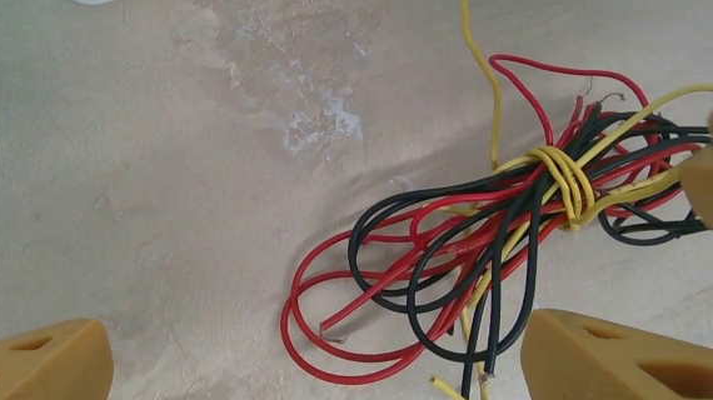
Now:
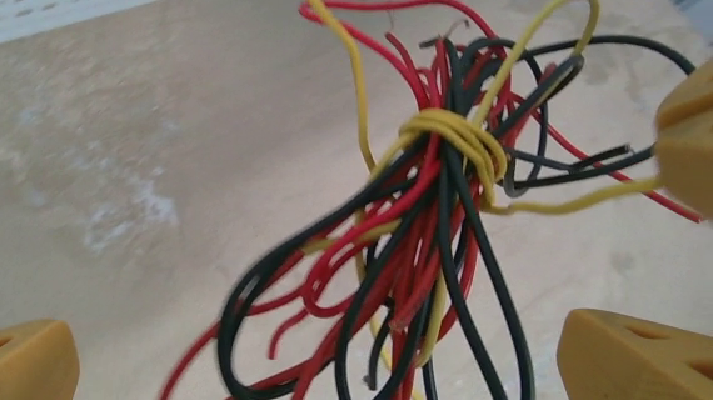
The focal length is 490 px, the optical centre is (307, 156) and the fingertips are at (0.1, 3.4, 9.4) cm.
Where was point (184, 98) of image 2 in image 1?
[374, 27]
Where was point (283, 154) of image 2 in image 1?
[463, 87]
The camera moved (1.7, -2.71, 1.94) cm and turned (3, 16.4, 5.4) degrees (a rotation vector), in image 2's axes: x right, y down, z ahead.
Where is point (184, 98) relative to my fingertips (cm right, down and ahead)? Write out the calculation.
In image 1: (374, 27)
Lens distortion: small
With the camera's turn undone = (374, 27) rotated by (-3, -16.4, -5.4) degrees = (222, 55)
Parallax in y = 55 - 98 = -43 px
Pixels from centre = 55 - 156 = -101 px
Depth = (focal length * move down - pixels from centre * move ahead) / parallax = (490 * (-2.71) - (-101) * 1.94) / (-43) = (-1327.9 - (-195.94)) / (-43) = -1131.96 / (-43) = 26.3 cm
Right of the camera = (x - centre x) * depth / focal length = (184 - 307) * 26.3 / 490 = -6.6 cm
Down from the camera = (y - centre y) * depth / focal length = (98 - 156) * 26.3 / 490 = -3.1 cm
Offset = (right, down, depth) - fingertips = (-6.6, -3.1, 26.3) - (0.1, 3.4, 9.4) = (-6.7, -6.5, 16.9) cm
Is that point where the fingertips would close? no
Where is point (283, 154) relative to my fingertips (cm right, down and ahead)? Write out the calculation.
In image 1: (463, 87)
Lens distortion: small
With the camera's turn undone = (463, 87) rotated by (-3, -16.4, -5.4) degrees = (312, 108)
Parallax in y = 108 - 154 = -46 px
Pixels from centre = 108 - 156 = -48 px
Depth = (focal length * move down - pixels from centre * move ahead) / parallax = (490 * (-2.71) - (-48) * 1.94) / (-46) = (-1327.9 - (-93.12)) / (-46) = -1234.78 / (-46) = 26.8 cm
Right of the camera = (x - centre x) * depth / focal length = (283 - 307) * 26.8 / 490 = -1.3 cm
Down from the camera = (y - centre y) * depth / focal length = (154 - 156) * 26.8 / 490 = -0.1 cm
Offset = (right, down, depth) - fingertips = (-1.3, -0.1, 26.8) - (0.1, 3.4, 9.4) = (-1.4, -3.5, 17.4) cm
Is that point where the fingertips would close? no
